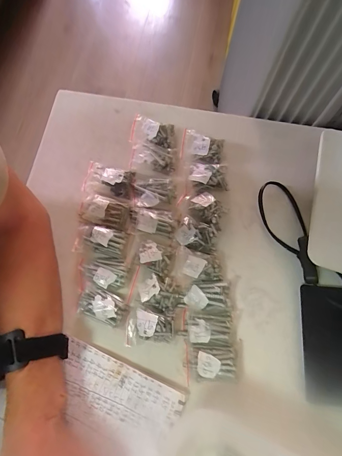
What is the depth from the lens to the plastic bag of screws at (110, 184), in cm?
38.3
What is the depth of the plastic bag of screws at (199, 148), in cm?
39.6
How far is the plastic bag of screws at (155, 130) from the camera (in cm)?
40.4
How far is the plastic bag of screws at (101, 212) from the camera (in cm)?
36.7
